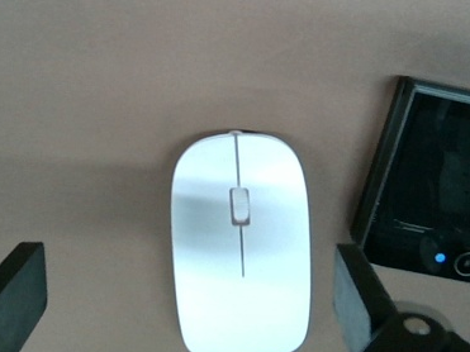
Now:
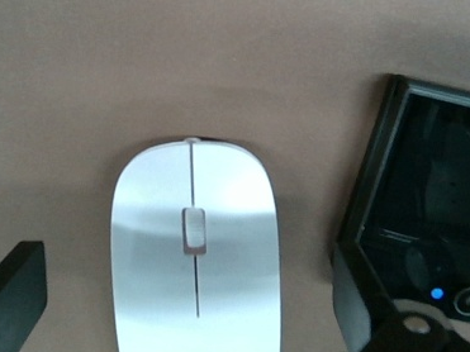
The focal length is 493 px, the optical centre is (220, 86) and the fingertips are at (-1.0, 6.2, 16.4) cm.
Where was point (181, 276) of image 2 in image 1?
[229, 247]
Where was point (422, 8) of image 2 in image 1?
[426, 20]
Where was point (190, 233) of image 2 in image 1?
[237, 208]
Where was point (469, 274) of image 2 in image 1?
[467, 242]
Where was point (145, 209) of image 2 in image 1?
[199, 191]
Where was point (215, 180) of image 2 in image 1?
[257, 166]
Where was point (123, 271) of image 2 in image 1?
[181, 243]
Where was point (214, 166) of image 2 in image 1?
[256, 154]
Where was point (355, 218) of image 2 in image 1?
[369, 201]
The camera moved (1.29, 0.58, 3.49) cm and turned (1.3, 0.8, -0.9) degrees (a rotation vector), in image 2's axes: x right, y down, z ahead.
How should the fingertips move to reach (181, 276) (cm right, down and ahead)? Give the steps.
Match in image 1: (229, 247)
Lens distortion: small
With the camera's turn undone = (229, 247) rotated by (-1.3, -0.8, 0.9) degrees = (220, 260)
Shift in x = 220 - 181 = 39 px
Pixels from centre = 220 - 220 = 0 px
Depth = (focal length * move right - pixels from centre * move ahead) / shift = (493 * 1.29 - 0 * 3.49) / 39 = (635.97 - 0) / 39 = 635.97 / 39 = 16.3 cm
Right of the camera = (x - centre x) * depth / focal length = (181 - 220) * 16.3 / 493 = -1.3 cm
Down from the camera = (y - centre y) * depth / focal length = (276 - 86) * 16.3 / 493 = 6.3 cm
From the fingertips = (right, down, depth) - fingertips = (-1.3, 6.3, 16.3) - (-1.0, 6.2, 16.4) = (-0.3, 0.1, -0.1) cm
Would closing now pinch that exact spot? yes
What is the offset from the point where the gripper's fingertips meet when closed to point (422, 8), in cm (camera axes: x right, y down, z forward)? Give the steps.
Match in image 1: (426, 20)
Lens distortion: small
With the camera's turn undone = (426, 20) rotated by (-1.3, -0.8, 0.9) degrees = (418, 35)
Shift in y = 35 - 8 = 27 px
Pixels from centre = 35 - 86 = -51 px
Depth = (focal length * move down - pixels from centre * move ahead) / shift = (493 * 0.58 - (-51) * 3.49) / 27 = (285.94 - (-177.99)) / 27 = 463.93 / 27 = 17.2 cm
Right of the camera = (x - centre x) * depth / focal length = (422 - 220) * 17.2 / 493 = 7.0 cm
Down from the camera = (y - centre y) * depth / focal length = (8 - 86) * 17.2 / 493 = -2.7 cm
From the fingertips = (right, down, depth) - fingertips = (7.0, -2.7, 17.2) - (-1.0, 6.2, 16.4) = (8.0, -8.9, 0.8) cm
Would closing now pinch that exact spot? no
